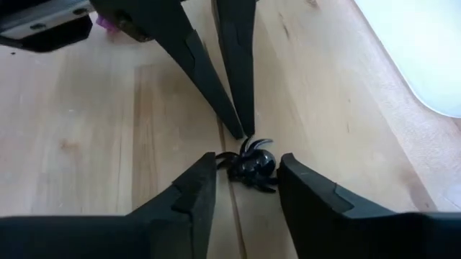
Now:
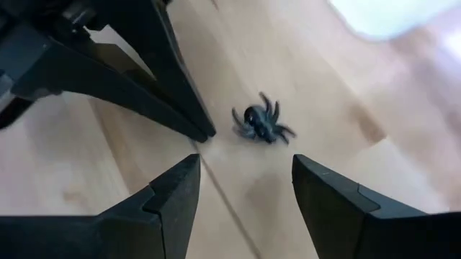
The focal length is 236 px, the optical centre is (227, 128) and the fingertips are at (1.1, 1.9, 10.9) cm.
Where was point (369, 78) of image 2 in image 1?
[426, 147]
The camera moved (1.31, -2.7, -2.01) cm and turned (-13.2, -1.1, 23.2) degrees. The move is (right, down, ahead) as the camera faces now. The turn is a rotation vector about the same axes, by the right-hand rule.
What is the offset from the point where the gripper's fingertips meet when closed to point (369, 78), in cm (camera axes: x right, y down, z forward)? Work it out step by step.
In image 1: (426, 147)
Lens distortion: small
Corrected for the turn = (426, 147) rotated by (13.2, 1.1, -23.2) degrees = (423, 7)
Disparity in y = 7 - 78 = -71 px
Pixels from centre = 7 - 128 = -121 px
Depth = (focal length × move down - pixels from centre × move ahead) / disparity = (236 × (-2.7) - (-121) × (-2.01)) / (-71) = (-637.2 - 243.21) / (-71) = -880.41 / (-71) = 12.4 cm
Right of the camera = (x - centre x) × depth / focal length = (369 - 227) × 12.4 / 236 = 7.5 cm
Down from the camera = (y - centre y) × depth / focal length = (78 - 128) × 12.4 / 236 = -2.6 cm
From the fingertips = (right, down, depth) - fingertips = (7.5, -2.6, 12.4) - (1.1, 1.9, 10.9) = (6.4, -4.5, 1.5) cm
Between the fingers? no
